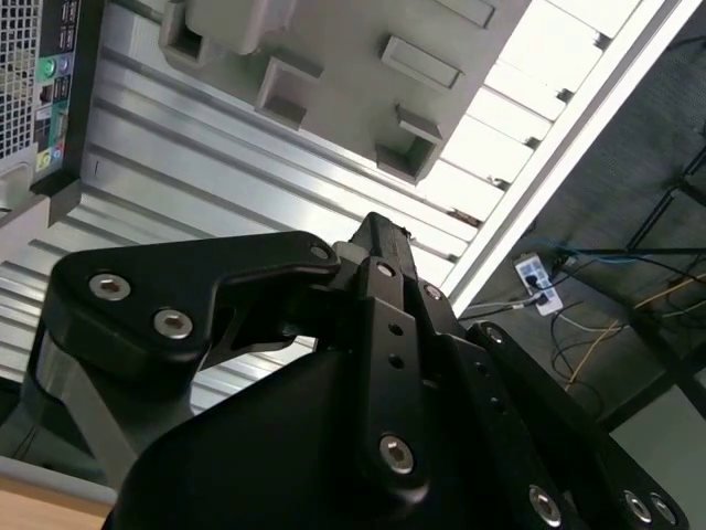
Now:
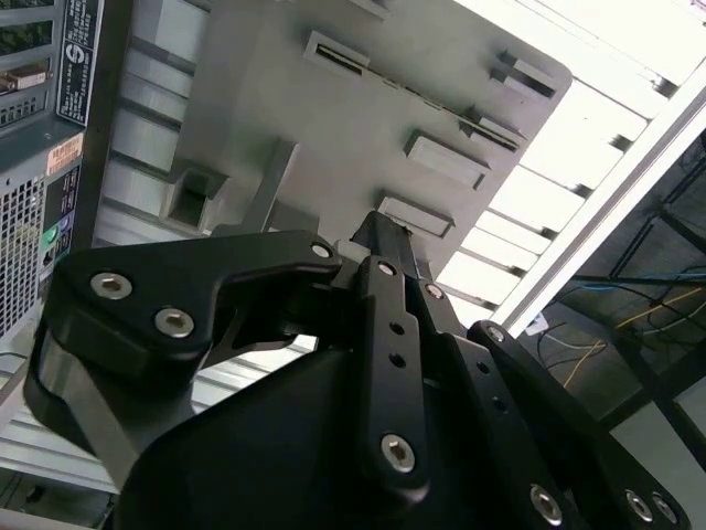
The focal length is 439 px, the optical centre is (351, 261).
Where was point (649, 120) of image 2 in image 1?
out of view
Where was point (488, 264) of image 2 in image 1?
[498, 132]
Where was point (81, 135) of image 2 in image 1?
out of view
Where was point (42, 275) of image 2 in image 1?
[39, 114]
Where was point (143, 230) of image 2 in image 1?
[144, 89]
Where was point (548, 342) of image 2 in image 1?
[563, 324]
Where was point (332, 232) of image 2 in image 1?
[336, 87]
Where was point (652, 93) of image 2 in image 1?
out of view
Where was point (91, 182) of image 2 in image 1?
[90, 20]
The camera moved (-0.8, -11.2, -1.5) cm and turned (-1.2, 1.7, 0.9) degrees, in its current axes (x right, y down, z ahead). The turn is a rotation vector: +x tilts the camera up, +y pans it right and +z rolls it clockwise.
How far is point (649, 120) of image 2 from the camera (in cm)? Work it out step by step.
Match in image 1: out of view, so can't triangulate
Depth ≈ 29.1 cm
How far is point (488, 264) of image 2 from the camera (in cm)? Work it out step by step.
Match in image 1: (498, 132)
Lens distortion: small
Corrected for the turn = (498, 132) rotated by (1.2, -1.7, -0.9) degrees = (482, 121)
Disparity in y = 121 − 264 = -143 px
Pixels from centre = 121 − 261 = -140 px
Depth = (focal length × move down − pixels from centre × move ahead) ÷ disparity = (439 × (-11.2) − (-140) × (-1.5)) ÷ (-143) = (-4916.8 − 210) ÷ (-143) = -5126.8 ÷ (-143) = 35.9 cm
